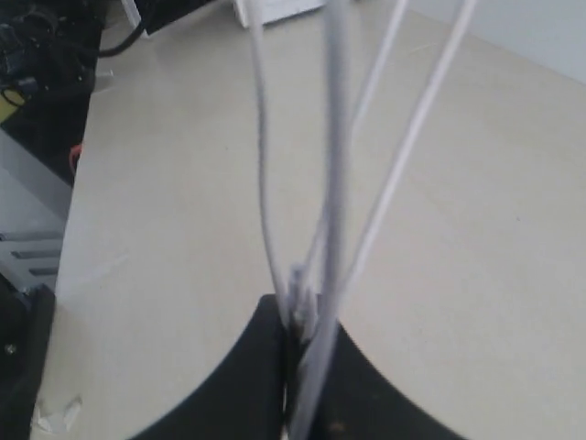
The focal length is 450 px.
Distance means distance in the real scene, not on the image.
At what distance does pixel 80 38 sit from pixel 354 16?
0.972 m

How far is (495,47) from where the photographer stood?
2.459 ft

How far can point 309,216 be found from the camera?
1.686 feet

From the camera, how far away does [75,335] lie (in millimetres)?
448

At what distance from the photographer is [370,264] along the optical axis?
17.29 inches

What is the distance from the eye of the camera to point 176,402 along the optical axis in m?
0.369

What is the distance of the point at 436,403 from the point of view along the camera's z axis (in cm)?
32.5

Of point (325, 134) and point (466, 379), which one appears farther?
point (325, 134)

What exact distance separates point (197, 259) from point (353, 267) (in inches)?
6.90

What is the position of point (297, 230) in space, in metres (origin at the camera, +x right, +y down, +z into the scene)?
(0.006, 0.031, 0.500)

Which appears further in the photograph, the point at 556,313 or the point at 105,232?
the point at 105,232

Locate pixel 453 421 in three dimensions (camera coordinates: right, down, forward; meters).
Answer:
(0.111, 0.150, 0.313)

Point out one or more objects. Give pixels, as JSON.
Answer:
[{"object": "strands", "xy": [336, 148]}]

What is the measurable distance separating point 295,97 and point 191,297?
0.427 metres

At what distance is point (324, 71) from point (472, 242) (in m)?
0.487

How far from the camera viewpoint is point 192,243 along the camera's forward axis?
522 millimetres

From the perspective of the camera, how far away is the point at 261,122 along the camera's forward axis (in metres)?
0.695

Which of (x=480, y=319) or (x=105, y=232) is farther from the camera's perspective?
(x=105, y=232)
